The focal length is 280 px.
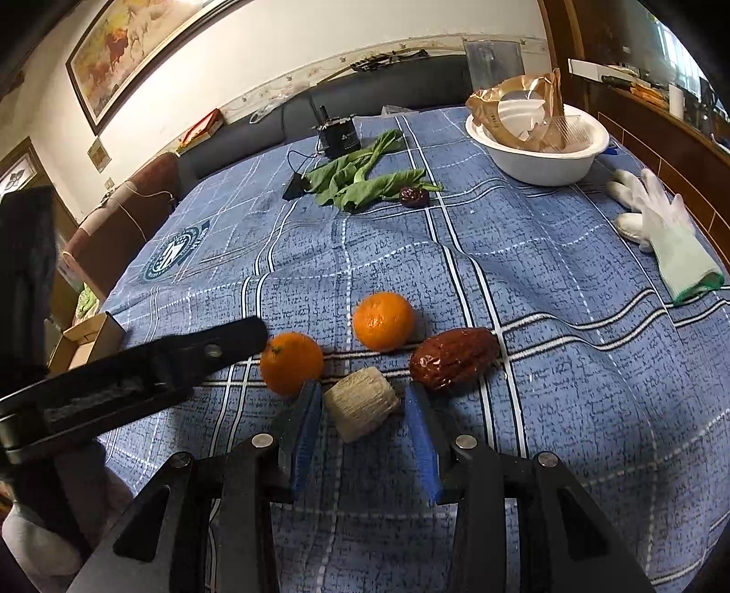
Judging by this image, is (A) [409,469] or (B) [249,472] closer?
(B) [249,472]

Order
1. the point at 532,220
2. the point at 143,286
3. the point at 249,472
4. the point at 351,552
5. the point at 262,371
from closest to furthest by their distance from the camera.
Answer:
1. the point at 249,472
2. the point at 351,552
3. the point at 262,371
4. the point at 532,220
5. the point at 143,286

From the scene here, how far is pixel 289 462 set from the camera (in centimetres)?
7.0

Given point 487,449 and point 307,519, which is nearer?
point 487,449

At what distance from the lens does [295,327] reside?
18.4cm

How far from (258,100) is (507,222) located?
1599 millimetres

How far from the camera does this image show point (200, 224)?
1.289ft

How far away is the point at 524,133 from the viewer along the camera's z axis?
192 mm

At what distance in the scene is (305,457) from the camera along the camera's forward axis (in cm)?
7.9

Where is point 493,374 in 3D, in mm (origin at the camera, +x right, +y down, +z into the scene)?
(66, 30, 125)

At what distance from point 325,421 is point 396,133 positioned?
1.210ft

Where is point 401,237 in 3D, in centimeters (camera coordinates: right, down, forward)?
(2.8, -5.2, 18.4)

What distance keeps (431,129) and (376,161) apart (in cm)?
13.6

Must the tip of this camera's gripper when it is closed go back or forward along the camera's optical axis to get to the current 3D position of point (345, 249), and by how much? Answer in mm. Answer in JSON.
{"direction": "forward", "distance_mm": 77}

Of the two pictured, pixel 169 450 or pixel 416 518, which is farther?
pixel 169 450

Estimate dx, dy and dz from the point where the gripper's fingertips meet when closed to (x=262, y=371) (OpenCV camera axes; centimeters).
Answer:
(-5.4, -0.6, 1.4)

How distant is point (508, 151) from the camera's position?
0.576ft

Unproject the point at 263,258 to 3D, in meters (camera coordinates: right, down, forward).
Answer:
(-0.087, -0.050, 0.239)

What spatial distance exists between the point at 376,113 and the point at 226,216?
93.0 cm

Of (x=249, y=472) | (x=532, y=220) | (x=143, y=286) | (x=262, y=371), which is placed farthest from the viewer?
(x=143, y=286)

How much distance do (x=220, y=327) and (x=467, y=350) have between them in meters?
0.107

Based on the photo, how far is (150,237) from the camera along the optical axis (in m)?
1.279

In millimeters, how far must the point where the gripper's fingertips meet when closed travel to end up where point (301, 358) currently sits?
36

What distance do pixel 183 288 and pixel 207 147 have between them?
1.446m

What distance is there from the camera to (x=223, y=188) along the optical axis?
479 mm

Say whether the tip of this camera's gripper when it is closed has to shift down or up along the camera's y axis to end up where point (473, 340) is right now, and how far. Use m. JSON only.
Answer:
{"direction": "up", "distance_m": 0.025}

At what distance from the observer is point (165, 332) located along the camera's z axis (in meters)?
0.236
